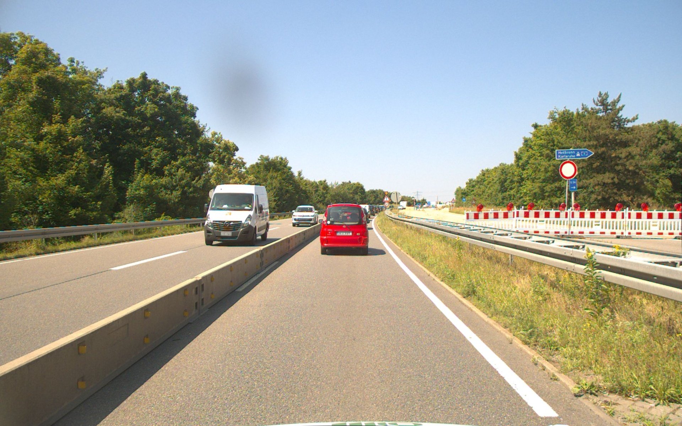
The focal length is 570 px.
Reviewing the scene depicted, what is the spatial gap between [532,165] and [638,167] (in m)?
11.6

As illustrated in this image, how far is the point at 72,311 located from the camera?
8513 millimetres

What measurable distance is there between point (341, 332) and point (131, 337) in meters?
2.56

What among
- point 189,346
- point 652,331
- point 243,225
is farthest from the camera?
point 243,225

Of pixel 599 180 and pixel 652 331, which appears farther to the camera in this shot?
pixel 599 180

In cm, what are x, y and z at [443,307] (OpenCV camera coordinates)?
(149, 145, 887)

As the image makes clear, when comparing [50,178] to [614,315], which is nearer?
[614,315]

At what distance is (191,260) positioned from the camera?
16.6 m

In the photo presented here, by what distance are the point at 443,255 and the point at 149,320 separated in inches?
391

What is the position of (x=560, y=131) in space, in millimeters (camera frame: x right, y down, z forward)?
(23041, -8067, 61801)

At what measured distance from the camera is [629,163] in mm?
53788

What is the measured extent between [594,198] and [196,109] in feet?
128

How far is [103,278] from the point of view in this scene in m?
12.2

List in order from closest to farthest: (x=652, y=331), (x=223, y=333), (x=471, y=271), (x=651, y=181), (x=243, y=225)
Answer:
(x=652, y=331)
(x=223, y=333)
(x=471, y=271)
(x=243, y=225)
(x=651, y=181)

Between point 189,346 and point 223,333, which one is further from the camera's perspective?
point 223,333

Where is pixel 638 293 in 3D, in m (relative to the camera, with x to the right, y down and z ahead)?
(3.56, 0.98, 6.98)

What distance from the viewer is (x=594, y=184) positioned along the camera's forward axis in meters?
56.9

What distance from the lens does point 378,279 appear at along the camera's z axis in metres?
12.6

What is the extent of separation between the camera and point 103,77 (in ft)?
159

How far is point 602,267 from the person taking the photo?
273 inches

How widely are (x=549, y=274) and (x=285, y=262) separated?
868cm

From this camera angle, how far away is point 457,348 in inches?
251

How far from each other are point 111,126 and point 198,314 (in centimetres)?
4351
